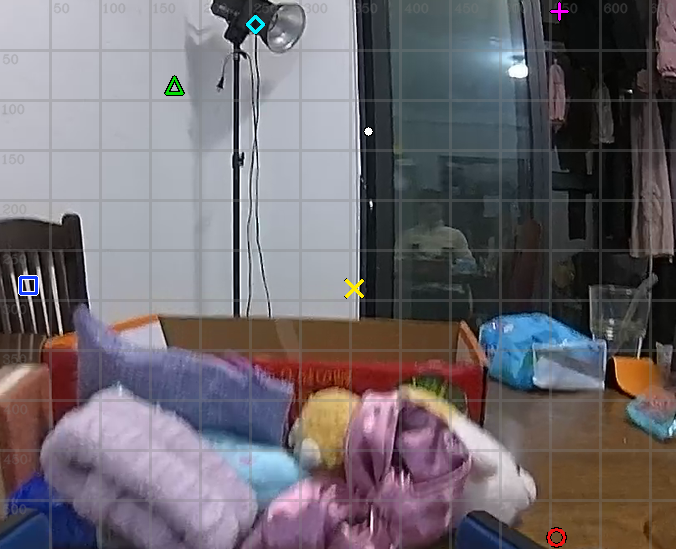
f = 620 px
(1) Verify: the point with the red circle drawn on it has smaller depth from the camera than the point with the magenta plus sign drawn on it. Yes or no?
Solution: yes
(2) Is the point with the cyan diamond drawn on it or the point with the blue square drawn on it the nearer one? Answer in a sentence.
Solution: Comparing the point with the cyan diamond drawn on it with the point with the blue square drawn on it, the nearer to the camera is the point with the blue square drawn on it.
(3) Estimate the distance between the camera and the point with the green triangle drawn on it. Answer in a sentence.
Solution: Seen from the camera, the point with the green triangle drawn on it lies at a depth of 202 cm.
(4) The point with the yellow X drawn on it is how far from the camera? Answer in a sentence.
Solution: The distance between the lens and the point with the yellow X drawn on it is 215 cm.
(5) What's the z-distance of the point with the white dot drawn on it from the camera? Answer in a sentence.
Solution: The point with the white dot drawn on it lies at roughly 218 cm from the camera.
